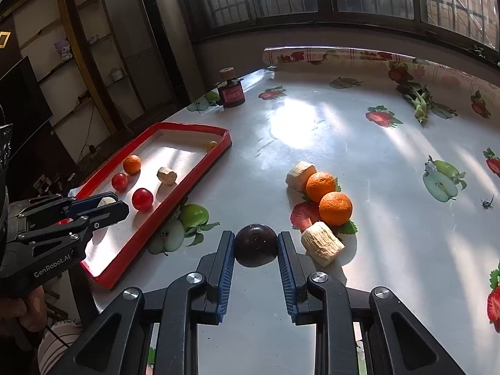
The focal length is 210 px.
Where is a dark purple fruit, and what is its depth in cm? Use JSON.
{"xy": [257, 245], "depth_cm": 11.7}
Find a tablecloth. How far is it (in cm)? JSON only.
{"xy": [370, 159], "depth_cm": 26.7}
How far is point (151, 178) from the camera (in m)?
0.33
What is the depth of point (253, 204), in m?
0.26
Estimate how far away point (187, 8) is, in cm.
149.6
